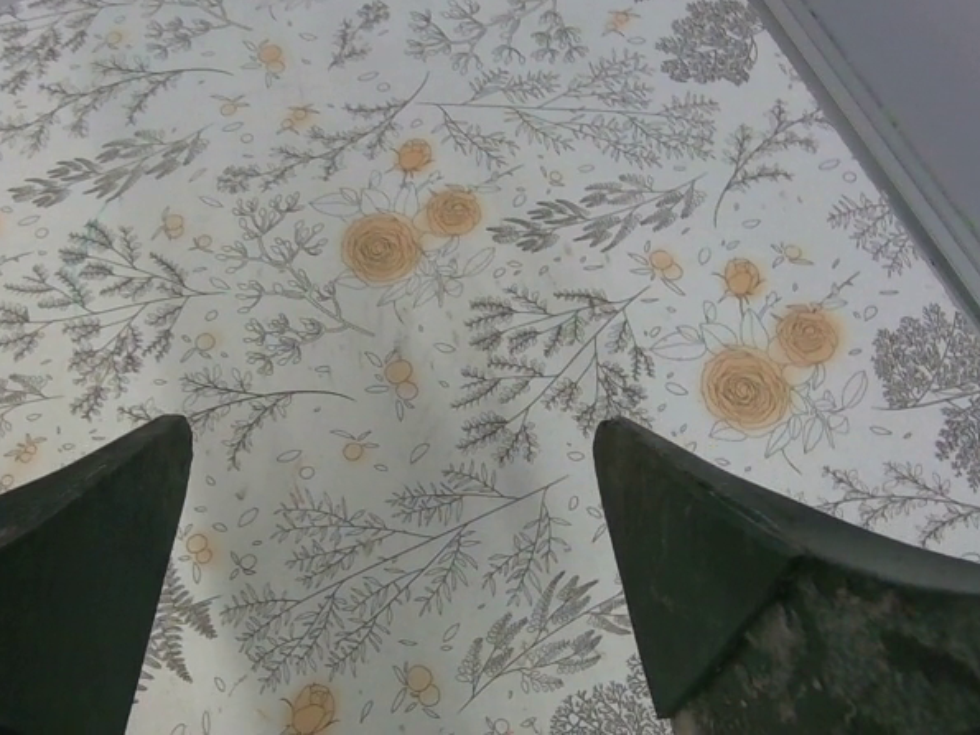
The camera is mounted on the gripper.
Give me the side offset to the floral table cover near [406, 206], measured from the fingertips. Report lengths in millimetres. Answer in JSON. Use signs: + is right.
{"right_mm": 6}
gripper pushed 100 millimetres where it points... still short of the floral table cover? Answer in JSON.
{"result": true}
